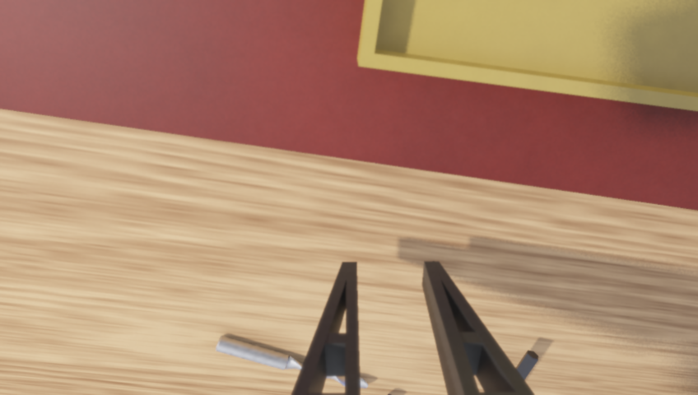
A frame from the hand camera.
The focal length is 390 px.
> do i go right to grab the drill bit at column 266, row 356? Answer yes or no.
no
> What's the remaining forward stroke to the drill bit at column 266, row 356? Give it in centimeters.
1.4 cm ahead.
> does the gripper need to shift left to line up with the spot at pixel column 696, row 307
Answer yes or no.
no
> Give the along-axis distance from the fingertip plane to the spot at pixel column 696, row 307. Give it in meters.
The spot at pixel column 696, row 307: 0.020 m.
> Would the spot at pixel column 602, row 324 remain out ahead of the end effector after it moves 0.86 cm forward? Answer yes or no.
yes
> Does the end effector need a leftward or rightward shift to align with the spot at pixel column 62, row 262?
That's left.
